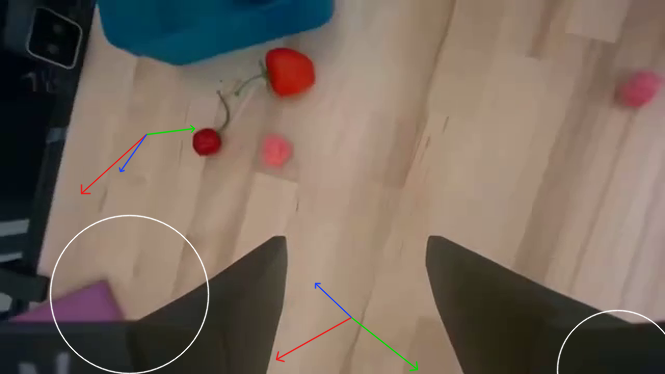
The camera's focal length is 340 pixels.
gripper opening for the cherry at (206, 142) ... 26 mm
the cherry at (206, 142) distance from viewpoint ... 305 mm
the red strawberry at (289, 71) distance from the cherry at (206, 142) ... 100 mm
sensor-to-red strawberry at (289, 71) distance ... 279 mm
